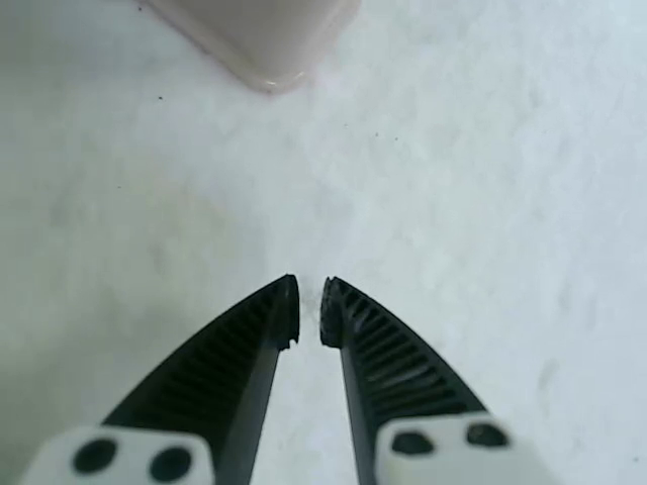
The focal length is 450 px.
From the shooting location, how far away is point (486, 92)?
0.711ft

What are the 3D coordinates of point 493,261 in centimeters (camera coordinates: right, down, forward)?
(7.0, 0.8, 20.2)

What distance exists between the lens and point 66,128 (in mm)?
149

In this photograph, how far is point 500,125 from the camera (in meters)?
0.22

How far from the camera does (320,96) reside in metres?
0.18

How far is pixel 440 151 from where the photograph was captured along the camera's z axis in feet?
0.66

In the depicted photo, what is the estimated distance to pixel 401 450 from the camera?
76 millimetres

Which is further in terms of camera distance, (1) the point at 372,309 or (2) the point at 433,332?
(2) the point at 433,332

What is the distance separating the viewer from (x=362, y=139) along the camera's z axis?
0.19 metres

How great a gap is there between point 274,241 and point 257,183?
0.02 meters

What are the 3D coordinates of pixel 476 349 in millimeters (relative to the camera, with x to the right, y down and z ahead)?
(59, 45, 192)

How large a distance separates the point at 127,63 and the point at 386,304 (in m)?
0.13

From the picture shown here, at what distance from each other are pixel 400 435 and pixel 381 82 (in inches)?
6.15

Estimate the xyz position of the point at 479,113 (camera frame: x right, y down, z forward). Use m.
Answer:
(0.067, -0.060, 0.213)

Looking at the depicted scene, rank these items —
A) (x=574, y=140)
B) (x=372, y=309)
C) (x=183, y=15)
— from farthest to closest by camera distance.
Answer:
(x=574, y=140) > (x=183, y=15) > (x=372, y=309)

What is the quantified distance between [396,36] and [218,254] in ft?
0.41

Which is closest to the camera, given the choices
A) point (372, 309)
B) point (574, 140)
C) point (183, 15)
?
point (372, 309)

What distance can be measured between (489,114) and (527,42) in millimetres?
52

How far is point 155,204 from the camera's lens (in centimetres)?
15.5

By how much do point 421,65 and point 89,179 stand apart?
0.472 ft

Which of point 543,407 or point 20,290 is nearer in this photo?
point 20,290

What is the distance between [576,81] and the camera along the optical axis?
0.24 m
